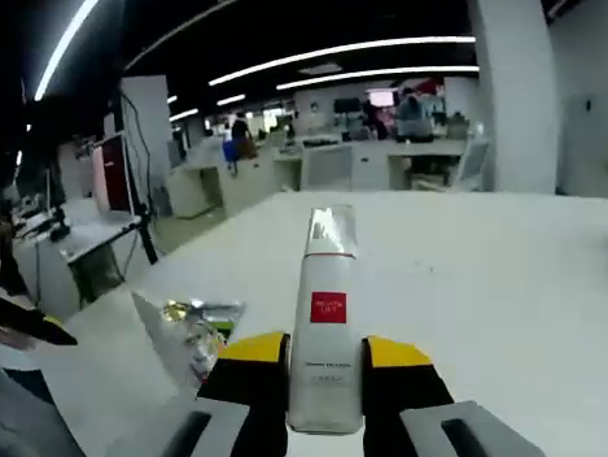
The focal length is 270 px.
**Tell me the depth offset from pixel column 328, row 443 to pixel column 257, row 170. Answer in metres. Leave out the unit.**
2.58

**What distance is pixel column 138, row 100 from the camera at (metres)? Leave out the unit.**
3.75

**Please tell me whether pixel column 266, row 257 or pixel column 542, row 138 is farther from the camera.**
pixel column 542, row 138

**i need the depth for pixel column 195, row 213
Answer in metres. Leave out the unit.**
3.84

